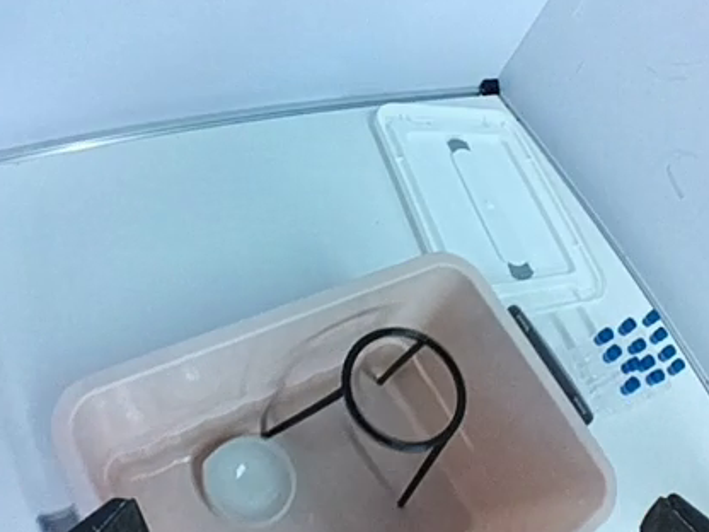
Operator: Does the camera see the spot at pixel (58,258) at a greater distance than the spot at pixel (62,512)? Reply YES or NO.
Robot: YES
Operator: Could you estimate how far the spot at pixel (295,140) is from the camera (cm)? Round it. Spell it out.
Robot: sixty-two centimetres
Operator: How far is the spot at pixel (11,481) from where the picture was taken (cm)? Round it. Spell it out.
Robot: thirty-five centimetres
